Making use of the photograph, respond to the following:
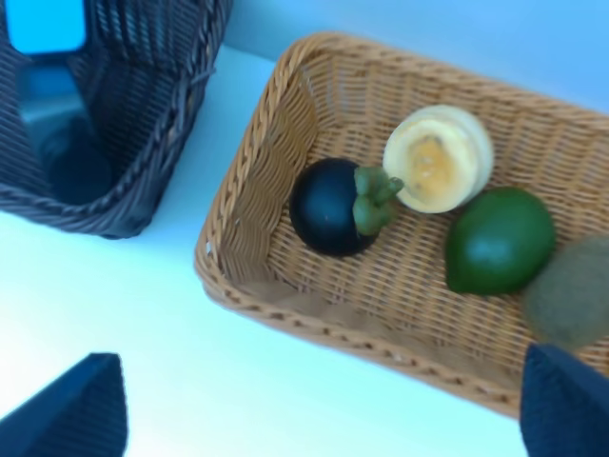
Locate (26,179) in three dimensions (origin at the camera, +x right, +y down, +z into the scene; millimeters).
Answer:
(-203, -39, 422)

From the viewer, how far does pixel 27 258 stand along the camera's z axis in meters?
0.410

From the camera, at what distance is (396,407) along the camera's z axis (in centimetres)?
9.1

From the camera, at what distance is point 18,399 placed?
381 millimetres

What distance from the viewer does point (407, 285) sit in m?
0.403

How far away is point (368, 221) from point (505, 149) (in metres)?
0.129

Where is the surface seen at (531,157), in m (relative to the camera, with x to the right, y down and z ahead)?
(0.160, -0.053, 0.408)

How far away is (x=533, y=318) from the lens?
35.7 cm

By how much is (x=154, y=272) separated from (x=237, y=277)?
85mm

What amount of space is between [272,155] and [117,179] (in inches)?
4.83

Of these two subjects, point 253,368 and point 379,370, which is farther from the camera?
point 253,368

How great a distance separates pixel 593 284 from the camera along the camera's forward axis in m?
0.343

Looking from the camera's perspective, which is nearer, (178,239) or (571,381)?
(571,381)

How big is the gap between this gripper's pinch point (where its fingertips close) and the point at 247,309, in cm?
21.6

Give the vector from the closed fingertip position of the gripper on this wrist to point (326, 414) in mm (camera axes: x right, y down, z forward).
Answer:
(10, 89, 261)

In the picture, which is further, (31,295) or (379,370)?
(31,295)

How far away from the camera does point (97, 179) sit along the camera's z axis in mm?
372

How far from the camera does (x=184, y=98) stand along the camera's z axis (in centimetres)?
35.5

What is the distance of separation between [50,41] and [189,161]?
0.138 metres

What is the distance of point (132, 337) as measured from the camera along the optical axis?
39.4 cm

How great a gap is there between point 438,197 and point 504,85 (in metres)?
0.088

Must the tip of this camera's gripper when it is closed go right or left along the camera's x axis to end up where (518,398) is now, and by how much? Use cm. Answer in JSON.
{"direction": "right", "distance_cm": 11.3}

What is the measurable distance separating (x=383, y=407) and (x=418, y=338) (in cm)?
29.6

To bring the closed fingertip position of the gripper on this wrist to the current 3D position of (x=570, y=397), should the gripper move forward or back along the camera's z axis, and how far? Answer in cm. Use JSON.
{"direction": "back", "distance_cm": 2.2}

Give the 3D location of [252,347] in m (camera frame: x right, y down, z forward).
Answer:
(-0.036, 0.079, 0.393)
